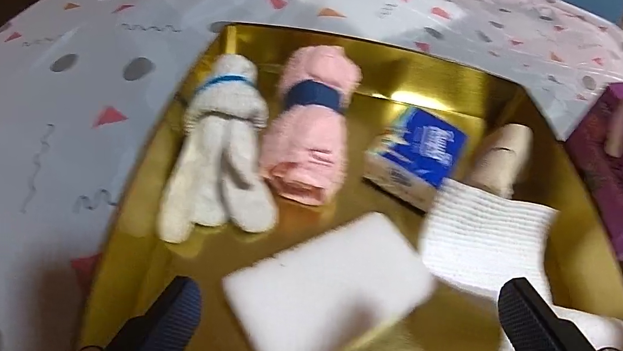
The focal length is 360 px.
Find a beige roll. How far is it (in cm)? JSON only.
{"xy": [503, 154], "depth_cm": 23.1}
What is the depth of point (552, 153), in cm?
26.1
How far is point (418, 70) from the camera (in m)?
0.303
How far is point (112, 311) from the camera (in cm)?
12.2
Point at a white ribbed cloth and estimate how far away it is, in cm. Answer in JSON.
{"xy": [482, 239], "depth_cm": 20.8}
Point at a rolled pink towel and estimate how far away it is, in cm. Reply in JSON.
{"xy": [312, 127], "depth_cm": 20.6}
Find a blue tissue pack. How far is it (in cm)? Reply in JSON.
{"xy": [415, 154], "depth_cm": 22.7}
